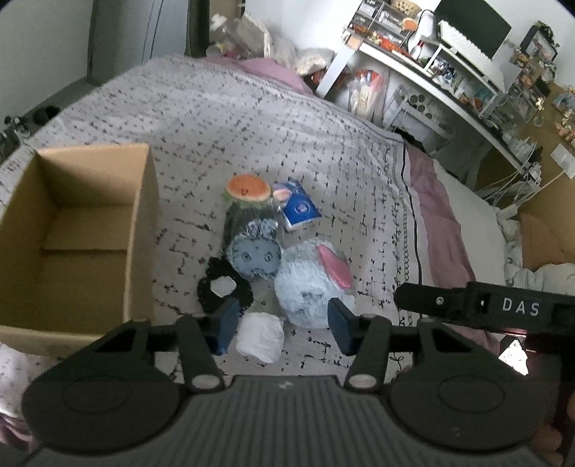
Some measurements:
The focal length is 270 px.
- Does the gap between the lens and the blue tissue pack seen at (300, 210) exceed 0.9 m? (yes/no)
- No.
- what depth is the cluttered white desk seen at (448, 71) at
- 0.816 m.
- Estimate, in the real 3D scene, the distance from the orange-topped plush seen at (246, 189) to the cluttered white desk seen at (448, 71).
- 1.107 m.
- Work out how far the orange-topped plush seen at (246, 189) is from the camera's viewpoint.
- 0.339 m.
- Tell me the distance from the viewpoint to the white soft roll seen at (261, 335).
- 0.233 m.
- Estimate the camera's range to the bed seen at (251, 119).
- 0.511 m.
